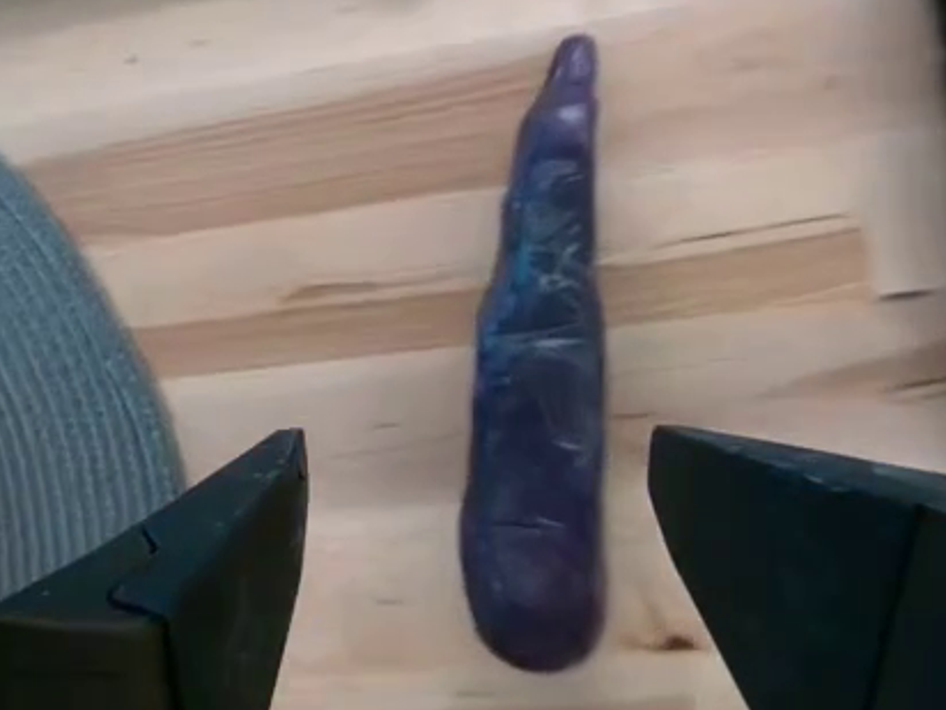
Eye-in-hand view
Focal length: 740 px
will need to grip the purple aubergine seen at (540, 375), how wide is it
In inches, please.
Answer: 1.2 in
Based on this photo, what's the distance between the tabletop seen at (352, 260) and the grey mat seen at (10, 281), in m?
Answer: 0.112 m
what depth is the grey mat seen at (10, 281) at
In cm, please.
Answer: 23.7 cm
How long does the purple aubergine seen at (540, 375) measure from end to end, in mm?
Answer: 149 mm
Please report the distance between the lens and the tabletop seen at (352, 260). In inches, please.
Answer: 8.8 in
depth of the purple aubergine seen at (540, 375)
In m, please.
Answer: 0.181 m
